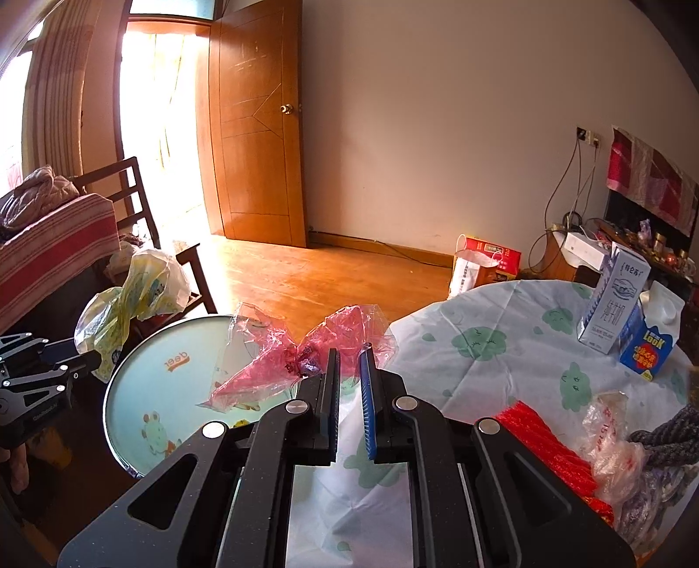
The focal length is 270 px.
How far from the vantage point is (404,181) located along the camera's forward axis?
4.957ft

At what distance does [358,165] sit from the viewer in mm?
1558

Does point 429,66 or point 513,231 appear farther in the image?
point 513,231

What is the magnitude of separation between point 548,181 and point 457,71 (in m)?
0.804

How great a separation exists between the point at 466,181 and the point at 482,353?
4.673ft

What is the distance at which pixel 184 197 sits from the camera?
295.6 cm

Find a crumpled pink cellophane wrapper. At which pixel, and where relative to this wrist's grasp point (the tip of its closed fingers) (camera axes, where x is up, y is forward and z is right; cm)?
(302,354), offset (0.5, -0.6, -2.2)

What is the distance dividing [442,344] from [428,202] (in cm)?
144.9

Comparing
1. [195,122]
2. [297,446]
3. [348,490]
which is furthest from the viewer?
[195,122]

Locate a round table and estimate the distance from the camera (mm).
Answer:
(503, 332), 258 mm

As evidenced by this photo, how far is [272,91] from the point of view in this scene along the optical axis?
52.61 inches

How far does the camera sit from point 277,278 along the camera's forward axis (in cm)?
155.0

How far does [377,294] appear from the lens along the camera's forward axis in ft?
4.646

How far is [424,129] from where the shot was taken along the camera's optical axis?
1302 mm

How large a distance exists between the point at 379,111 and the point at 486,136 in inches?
24.81

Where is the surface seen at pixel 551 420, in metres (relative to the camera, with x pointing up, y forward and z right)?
(-0.118, 0.163, 0.181)

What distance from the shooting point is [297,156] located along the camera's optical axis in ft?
5.057

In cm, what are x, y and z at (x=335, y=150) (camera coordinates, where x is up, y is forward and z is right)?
(86.0, 155.4, -6.6)

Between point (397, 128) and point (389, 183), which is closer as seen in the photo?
point (397, 128)
